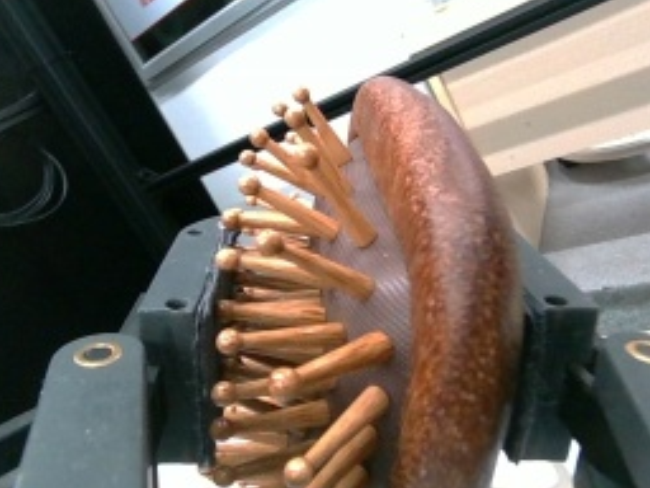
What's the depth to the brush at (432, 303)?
6.7 cm
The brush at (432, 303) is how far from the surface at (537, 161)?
133.3 cm
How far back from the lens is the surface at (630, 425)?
6.5 cm
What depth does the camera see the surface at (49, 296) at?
131.8 cm
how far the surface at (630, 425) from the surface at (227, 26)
141.3 cm
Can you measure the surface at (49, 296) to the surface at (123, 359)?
141.1 cm
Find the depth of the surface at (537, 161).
129.6 cm
